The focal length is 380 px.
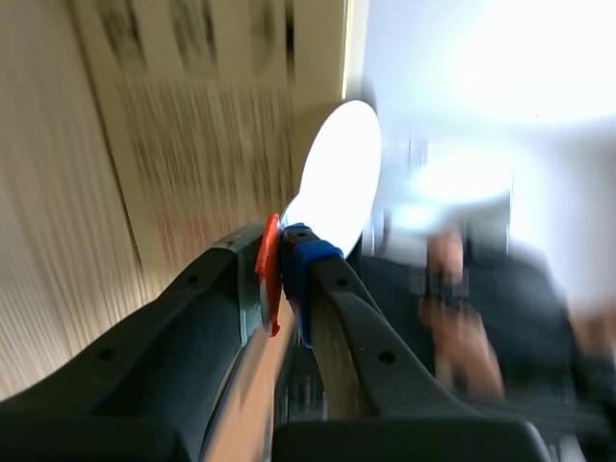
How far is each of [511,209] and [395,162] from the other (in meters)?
0.87

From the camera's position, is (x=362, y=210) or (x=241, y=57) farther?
(x=362, y=210)

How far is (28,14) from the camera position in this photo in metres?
0.12

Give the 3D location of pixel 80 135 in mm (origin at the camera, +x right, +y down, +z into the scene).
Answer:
(-97, -39, 155)

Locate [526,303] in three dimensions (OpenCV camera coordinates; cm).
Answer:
(57.7, 20.4, 101.6)

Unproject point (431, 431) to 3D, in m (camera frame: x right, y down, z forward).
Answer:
(0.013, 0.022, 0.041)

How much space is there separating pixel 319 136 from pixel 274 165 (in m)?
0.02

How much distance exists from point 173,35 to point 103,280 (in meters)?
0.12

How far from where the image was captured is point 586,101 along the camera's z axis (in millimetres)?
2027

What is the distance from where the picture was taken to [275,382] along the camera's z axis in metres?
0.69

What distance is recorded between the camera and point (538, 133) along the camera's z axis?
8.113ft

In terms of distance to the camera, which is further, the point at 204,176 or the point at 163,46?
the point at 204,176

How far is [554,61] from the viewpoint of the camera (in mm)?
1748

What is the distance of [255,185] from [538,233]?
286.1cm

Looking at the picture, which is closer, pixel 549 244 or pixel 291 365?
pixel 291 365

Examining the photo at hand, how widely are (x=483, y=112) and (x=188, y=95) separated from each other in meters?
2.53

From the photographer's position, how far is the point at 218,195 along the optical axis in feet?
0.57

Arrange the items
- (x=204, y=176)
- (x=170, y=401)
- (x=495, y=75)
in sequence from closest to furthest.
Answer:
1. (x=170, y=401)
2. (x=204, y=176)
3. (x=495, y=75)

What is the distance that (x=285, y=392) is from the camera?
0.73m

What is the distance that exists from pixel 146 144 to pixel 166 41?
0.05 meters

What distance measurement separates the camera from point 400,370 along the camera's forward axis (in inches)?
2.38

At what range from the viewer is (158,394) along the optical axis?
0.07 meters

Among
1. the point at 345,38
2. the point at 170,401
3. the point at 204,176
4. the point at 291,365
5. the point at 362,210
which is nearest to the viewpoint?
the point at 170,401
